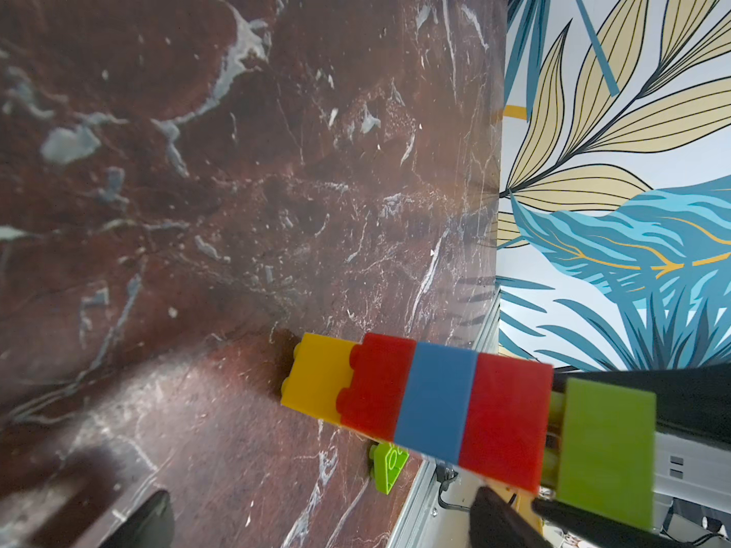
If a scanner bar swept this photo starting at its right side, which would it pass over later, the marble or the small yellow plastic brick seen at (321,373)? The marble
From the camera's view, is the claim 'the marble is not left of the small yellow plastic brick seen at (321,373)' mistaken? Yes
To slide the red toy block seen at (503,446) toward the centre of the photo, which side of it should you push on, right or left? Right
Placing a thin print of this photo face down on a lightbox and looking down through the paper, which side would the red toy block seen at (503,446) appear on: left or right? Left
